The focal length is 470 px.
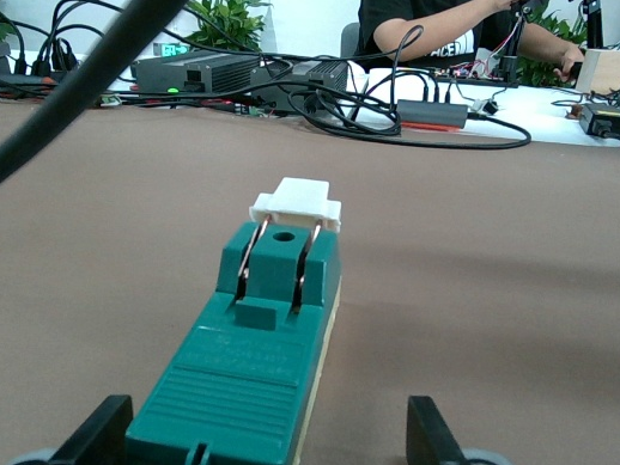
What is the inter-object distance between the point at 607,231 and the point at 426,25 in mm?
1007

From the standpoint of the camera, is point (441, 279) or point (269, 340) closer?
point (269, 340)

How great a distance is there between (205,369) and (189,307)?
8.6 cm

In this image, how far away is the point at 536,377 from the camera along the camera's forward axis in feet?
0.615

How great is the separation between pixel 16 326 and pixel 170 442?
0.416ft

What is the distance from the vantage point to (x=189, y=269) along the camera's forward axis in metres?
0.256

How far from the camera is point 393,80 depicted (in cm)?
65.4

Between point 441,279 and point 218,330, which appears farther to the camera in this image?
point 441,279

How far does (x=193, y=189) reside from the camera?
368mm

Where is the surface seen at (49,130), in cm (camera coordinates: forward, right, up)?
(10.5, -5.9, 2.3)

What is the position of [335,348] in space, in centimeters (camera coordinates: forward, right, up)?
(19.9, 1.1, -5.0)

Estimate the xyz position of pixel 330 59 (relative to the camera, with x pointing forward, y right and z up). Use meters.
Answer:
(0.810, 0.036, 0.298)

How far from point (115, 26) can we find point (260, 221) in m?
0.127

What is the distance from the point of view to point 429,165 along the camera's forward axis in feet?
1.498

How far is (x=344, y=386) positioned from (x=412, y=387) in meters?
0.027

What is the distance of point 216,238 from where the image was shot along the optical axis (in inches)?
11.48

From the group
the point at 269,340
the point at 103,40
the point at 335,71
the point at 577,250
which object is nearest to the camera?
the point at 103,40

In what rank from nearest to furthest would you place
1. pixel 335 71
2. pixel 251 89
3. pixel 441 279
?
pixel 441 279 < pixel 251 89 < pixel 335 71

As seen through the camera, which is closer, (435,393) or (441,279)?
(435,393)

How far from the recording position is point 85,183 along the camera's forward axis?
1.213ft

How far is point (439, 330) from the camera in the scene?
0.214 metres

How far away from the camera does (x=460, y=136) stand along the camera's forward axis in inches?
22.39

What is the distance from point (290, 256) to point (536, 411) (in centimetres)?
10.9
